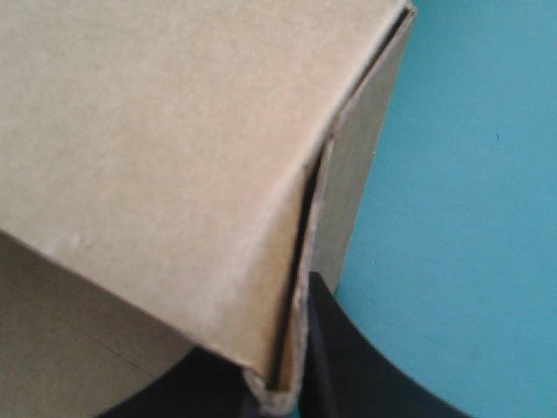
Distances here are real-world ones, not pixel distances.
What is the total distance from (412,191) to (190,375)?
9.49 inches

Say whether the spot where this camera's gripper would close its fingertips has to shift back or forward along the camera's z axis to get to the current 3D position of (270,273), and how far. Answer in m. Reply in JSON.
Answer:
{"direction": "back", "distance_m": 0.045}

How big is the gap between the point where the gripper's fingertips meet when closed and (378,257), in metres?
0.160

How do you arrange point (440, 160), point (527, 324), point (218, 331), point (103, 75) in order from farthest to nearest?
point (440, 160) > point (527, 324) > point (103, 75) > point (218, 331)

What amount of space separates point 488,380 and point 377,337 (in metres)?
0.061

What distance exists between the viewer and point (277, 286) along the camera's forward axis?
0.259ft

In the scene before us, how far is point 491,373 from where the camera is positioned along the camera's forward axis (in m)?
0.235

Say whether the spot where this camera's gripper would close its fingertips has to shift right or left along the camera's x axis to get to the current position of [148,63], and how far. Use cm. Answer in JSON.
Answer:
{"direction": "left", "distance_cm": 2.9}

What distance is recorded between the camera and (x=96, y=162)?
8.1 cm

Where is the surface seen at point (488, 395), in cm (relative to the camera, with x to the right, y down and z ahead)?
(11.2, 11.0, 23.1)

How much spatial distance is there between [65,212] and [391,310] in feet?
0.716

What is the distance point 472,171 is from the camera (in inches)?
11.28

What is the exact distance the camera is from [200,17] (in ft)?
0.333

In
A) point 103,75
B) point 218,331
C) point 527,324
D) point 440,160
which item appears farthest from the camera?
point 440,160

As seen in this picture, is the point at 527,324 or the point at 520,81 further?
the point at 520,81

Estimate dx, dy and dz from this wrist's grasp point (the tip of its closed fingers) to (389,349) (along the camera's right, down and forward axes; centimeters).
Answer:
(6.2, 5.9, 12.4)

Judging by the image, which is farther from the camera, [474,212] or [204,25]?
[474,212]

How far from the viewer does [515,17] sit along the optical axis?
13.32 inches

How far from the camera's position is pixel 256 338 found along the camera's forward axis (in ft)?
0.240

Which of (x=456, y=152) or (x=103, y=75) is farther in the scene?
(x=456, y=152)

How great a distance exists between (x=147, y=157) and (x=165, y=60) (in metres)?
0.025

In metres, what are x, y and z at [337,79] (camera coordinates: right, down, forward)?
(0.013, -0.024, 0.094)

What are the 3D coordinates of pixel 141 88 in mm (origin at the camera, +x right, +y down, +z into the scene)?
(-28, -21, 90)

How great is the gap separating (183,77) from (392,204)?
21.7cm

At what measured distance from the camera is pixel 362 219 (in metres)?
0.281

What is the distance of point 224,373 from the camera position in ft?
0.234

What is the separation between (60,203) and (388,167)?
0.247 meters
